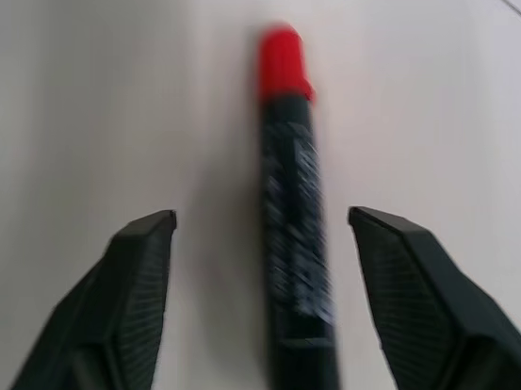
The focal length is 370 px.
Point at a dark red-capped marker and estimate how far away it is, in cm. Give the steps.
Location: (292, 220)
Edges: (261, 225), (323, 219)
Span in the image = √((323 − 261)² + (225 − 219)²) = 62 px
True span ≈ 1.9 cm
Distance = focal length × true span ÷ span in the image = 370 × 1.9 ÷ 62 = 11.3 cm
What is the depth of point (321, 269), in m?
0.11
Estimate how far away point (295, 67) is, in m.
0.13
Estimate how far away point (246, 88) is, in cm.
14.4
